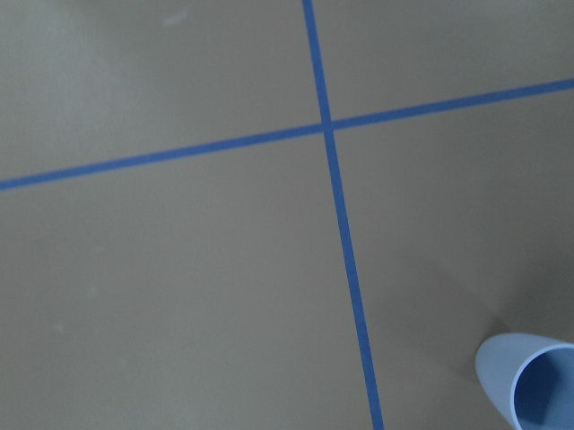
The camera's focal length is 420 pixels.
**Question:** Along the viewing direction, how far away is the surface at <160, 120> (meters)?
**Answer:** 0.44 m.

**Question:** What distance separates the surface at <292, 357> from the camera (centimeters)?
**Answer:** 40 cm.

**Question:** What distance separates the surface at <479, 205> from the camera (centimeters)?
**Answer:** 40 cm.

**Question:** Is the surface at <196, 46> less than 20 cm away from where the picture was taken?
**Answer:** No.

